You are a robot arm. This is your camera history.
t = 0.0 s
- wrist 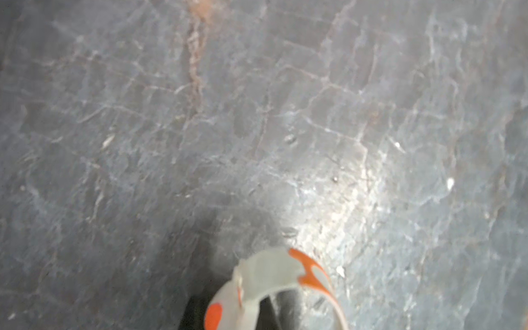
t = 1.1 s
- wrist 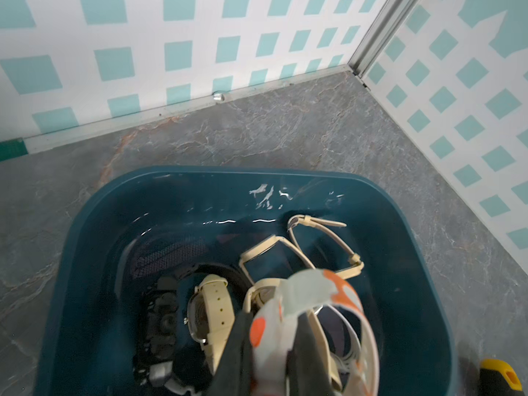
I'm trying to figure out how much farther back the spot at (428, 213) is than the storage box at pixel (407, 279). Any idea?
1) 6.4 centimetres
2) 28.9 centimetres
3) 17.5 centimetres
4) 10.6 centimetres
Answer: 4
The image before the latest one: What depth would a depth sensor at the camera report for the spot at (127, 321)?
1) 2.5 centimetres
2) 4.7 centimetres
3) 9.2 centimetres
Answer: 3
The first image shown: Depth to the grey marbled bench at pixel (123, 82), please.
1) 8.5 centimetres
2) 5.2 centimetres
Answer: 1
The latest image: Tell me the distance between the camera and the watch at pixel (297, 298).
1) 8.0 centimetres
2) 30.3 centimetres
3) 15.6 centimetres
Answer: 1
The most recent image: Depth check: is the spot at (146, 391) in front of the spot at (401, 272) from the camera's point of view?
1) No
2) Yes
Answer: 2
